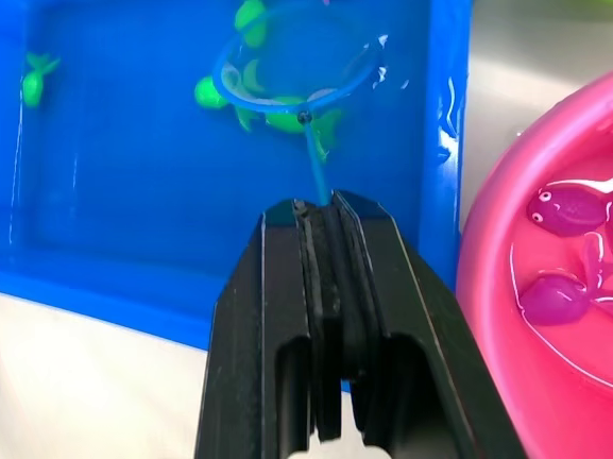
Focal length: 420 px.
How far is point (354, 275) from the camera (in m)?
0.07
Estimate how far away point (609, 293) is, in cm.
14.2
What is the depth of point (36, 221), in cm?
25.3
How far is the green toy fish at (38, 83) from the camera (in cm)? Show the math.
Real size ≈ 3.3 cm
Endpoints: (35, 106), (43, 54)
Size in the image = √((43 − 35)² + (106 − 54)²) = 53 px
Depth = focal length × real size / size in the image = 420 × 3.3 / 53 = 26.2 cm
